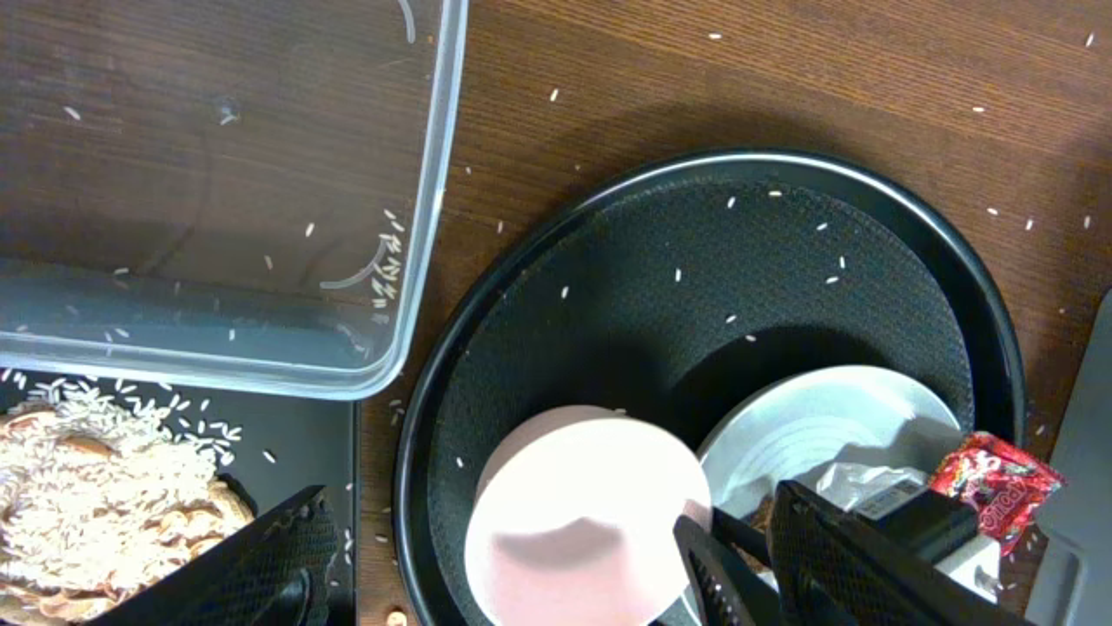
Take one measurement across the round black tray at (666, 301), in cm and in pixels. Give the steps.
Real span ≈ 32.1 cm
Edges: (400, 451), (976, 254)
Span in the image = √((976 − 400)² + (451 − 254)²) = 609 px
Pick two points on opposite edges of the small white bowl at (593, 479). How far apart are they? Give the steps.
Real span ≈ 11.4 cm
Edges: (473, 516), (709, 516)
Span in the image = 709 − 473 = 236 px
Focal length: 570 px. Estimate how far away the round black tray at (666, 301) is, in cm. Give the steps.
Depth = focal length × real span ÷ span in the image = 570 × 32.1 ÷ 609 = 30.0 cm
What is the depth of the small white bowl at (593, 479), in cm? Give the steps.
Depth = focal length × real span ÷ span in the image = 570 × 11.4 ÷ 236 = 27.5 cm
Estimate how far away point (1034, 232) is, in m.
0.335
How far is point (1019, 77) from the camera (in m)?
0.315
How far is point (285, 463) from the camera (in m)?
0.281
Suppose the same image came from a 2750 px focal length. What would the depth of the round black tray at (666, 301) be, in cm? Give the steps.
Depth = focal length × real span ÷ span in the image = 2750 × 32.1 ÷ 609 = 145.0 cm
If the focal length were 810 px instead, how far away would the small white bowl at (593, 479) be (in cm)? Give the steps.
Depth = focal length × real span ÷ span in the image = 810 × 11.4 ÷ 236 = 39.1 cm
